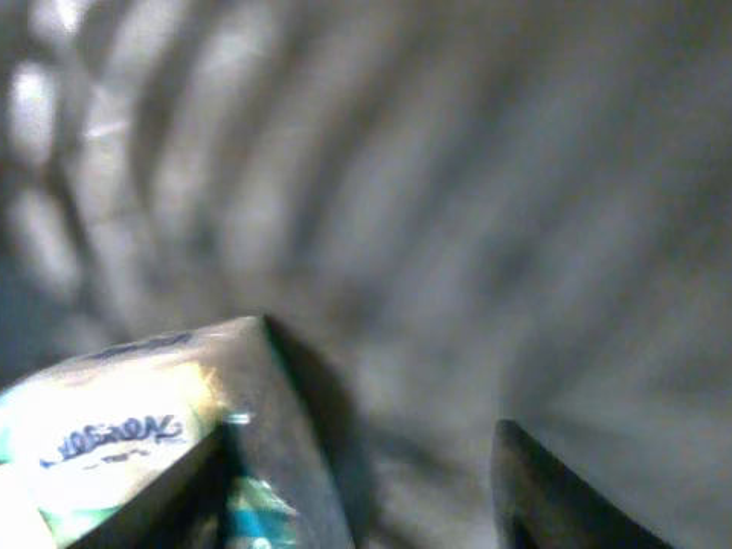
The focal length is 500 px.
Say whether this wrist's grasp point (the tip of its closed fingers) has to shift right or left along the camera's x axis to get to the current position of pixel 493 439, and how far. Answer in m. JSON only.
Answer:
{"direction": "right", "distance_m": 0.026}

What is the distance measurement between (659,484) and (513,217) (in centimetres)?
6.1

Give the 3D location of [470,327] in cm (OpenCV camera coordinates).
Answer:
(2.0, 1.0, 9.6)

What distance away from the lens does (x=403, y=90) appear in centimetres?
8.7

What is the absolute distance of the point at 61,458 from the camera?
0.292ft

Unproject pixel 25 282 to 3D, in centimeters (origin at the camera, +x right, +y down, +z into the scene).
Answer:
(-7.9, 0.2, 11.5)

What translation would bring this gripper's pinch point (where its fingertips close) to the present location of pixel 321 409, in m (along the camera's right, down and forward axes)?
(-0.010, -0.004, 0.014)

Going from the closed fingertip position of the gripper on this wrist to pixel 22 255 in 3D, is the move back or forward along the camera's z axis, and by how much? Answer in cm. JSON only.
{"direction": "forward", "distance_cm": 1.9}

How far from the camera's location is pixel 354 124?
9.1 cm

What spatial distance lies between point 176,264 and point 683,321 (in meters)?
0.101

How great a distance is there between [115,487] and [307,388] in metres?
0.040

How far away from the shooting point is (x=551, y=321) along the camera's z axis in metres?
0.092

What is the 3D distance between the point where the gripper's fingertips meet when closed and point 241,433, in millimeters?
24

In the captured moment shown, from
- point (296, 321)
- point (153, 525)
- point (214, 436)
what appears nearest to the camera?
point (153, 525)

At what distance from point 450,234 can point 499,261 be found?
1.0cm

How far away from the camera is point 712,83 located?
76 millimetres

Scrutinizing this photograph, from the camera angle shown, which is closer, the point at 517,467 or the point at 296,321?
the point at 517,467

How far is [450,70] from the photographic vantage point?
8.5cm

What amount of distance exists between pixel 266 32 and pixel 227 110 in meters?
0.016

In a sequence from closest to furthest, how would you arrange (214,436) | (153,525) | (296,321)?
(153,525) < (214,436) < (296,321)

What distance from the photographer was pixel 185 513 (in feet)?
0.225

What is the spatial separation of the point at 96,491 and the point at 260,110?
0.077 metres

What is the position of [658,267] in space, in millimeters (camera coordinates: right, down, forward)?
(51, -1, 86)

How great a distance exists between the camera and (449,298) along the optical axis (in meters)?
0.095

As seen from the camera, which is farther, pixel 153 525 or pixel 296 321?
pixel 296 321

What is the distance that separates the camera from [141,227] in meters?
0.108
